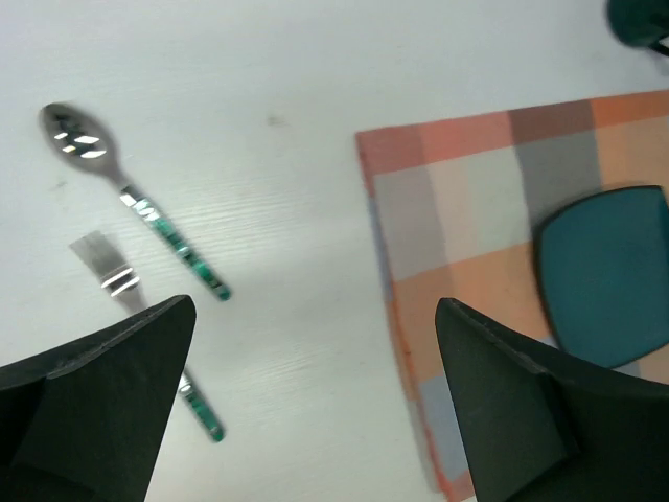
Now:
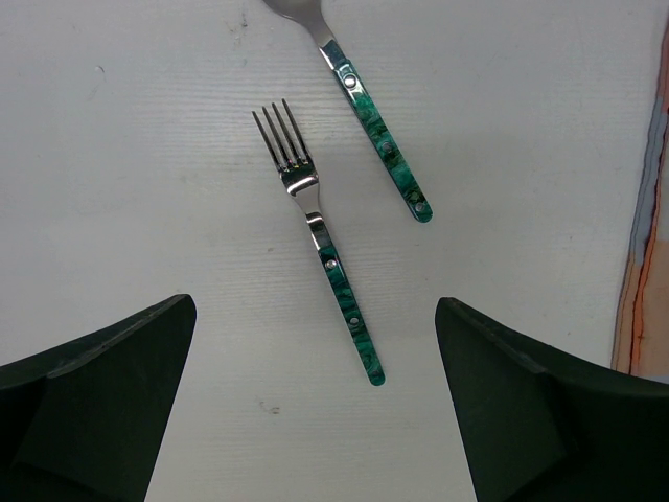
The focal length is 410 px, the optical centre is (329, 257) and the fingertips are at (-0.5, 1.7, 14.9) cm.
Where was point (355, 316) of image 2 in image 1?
[187, 384]
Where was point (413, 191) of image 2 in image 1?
[212, 279]
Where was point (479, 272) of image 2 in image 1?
[279, 330]
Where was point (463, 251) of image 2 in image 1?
[262, 316]
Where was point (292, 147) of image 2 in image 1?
[111, 263]
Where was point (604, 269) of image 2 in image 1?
[369, 309]
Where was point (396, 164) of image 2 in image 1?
[193, 263]
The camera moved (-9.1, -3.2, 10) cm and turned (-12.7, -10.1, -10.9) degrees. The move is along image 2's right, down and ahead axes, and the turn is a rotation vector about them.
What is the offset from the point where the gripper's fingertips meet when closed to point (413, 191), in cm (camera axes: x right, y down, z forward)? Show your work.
Match in image 1: (212, 279)
Lens distortion: small
Corrected for the turn = (212, 279) rotated by (12.7, 10.1, 10.9) degrees = (292, 173)
Parallax in x = 292 - 413 = -121 px
Pixels from centre = 292 - 329 = -37 px
Depth = (focal length × move right - pixels from centre × move ahead) / parallax = (410 × (-9.1) - (-37) × 10) / (-121) = (-3731 - (-370)) / (-121) = -3361 / (-121) = 27.8 cm
Right of the camera = (x - centre x) × depth / focal length = (413 - 329) × 27.8 / 410 = 5.7 cm
Down from the camera = (y - centre y) × depth / focal length = (191 - 257) × 27.8 / 410 = -4.5 cm
Offset = (right, down, depth) - fingertips = (5.7, -4.5, 27.8) - (-0.5, 1.7, 14.9) = (6.2, -6.2, 12.9) cm
Between the fingers? no
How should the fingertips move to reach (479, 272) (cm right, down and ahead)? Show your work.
Match in image 1: (279, 330)
Lens distortion: small
Corrected for the turn = (279, 330) rotated by (12.7, 10.1, 10.9) degrees = (348, 235)
Parallax in x = 348 - 479 = -131 px
Pixels from centre = 348 - 329 = 19 px
Depth = (focal length × move right - pixels from centre × move ahead) / parallax = (410 × (-9.1) - 19 × 10) / (-131) = (-3731 - 190) / (-131) = -3921 / (-131) = 29.9 cm
Right of the camera = (x - centre x) × depth / focal length = (479 - 329) × 29.9 / 410 = 10.9 cm
Down from the camera = (y - centre y) × depth / focal length = (272 - 257) × 29.9 / 410 = 1.1 cm
Offset = (right, down, depth) - fingertips = (10.9, 1.1, 29.9) - (-0.5, 1.7, 14.9) = (11.4, -0.6, 15.0) cm
Between the fingers? no
